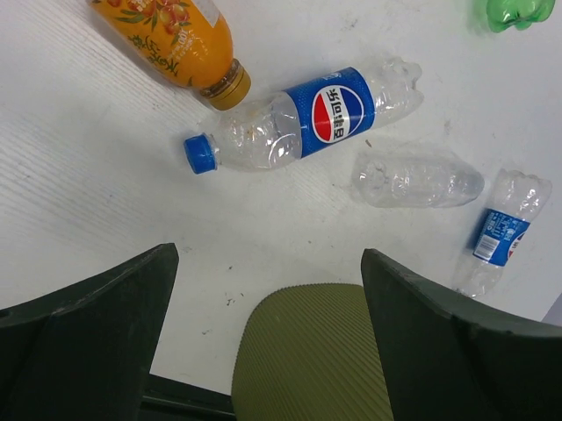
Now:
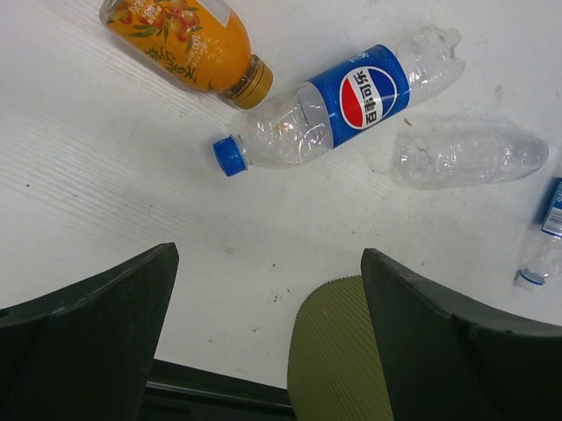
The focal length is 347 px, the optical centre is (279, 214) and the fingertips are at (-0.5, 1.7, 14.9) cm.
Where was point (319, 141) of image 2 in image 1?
[288, 150]
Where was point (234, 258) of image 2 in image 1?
[191, 257]
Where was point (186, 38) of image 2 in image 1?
[173, 32]
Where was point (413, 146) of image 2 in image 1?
[371, 166]
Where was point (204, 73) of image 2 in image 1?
[186, 68]
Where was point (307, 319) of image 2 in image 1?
[259, 325]
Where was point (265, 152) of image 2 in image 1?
[235, 154]
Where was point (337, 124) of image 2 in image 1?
[307, 135]
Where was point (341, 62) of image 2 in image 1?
[315, 78]
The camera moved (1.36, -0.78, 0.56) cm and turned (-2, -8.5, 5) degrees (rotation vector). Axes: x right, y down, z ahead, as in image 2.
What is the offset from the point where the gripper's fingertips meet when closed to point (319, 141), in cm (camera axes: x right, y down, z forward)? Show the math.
In image 1: (288, 150)
Lens distortion: small
Without the rotation = (288, 150) rotated by (2, 8.5, -5) degrees = (334, 134)
Shift in x = 334 - 319 = 15 px
Pixels from centre = 334 - 279 = 55 px
Depth = (focal length · move right - pixels from centre · move ahead) / shift = (347 · 1.36 - 55 · 0.56) / 15 = (471.92 - 30.8) / 15 = 441.12 / 15 = 29.4 cm
Right of the camera = (x - centre x) · depth / focal length = (319 - 279) · 29.4 / 347 = 3.4 cm
Down from the camera = (y - centre y) · depth / focal length = (141 - 214) · 29.4 / 347 = -6.2 cm
From the fingertips = (right, down, depth) - fingertips = (3.4, -6.2, 29.4) - (-0.5, 1.7, 14.9) = (3.9, -7.9, 14.5) cm
Is that point where the fingertips would close? no
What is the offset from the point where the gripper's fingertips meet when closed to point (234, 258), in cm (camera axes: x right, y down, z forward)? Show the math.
In image 1: (191, 257)
Lens distortion: small
Without the rotation = (191, 257) rotated by (2, 8.5, -5) degrees = (248, 249)
Shift in x = 248 - 234 = 14 px
Pixels from centre = 248 - 279 = -31 px
Depth = (focal length · move right - pixels from centre · move ahead) / shift = (347 · 1.36 - (-31) · 0.56) / 14 = (471.92 - (-17.36)) / 14 = 489.28 / 14 = 34.9 cm
Right of the camera = (x - centre x) · depth / focal length = (234 - 279) · 34.9 / 347 = -4.5 cm
Down from the camera = (y - centre y) · depth / focal length = (258 - 214) · 34.9 / 347 = 4.4 cm
From the fingertips = (right, down, depth) - fingertips = (-4.5, 4.4, 34.9) - (-0.5, 1.7, 14.9) = (-4.0, 2.7, 20.0) cm
Is that point where the fingertips would close? no
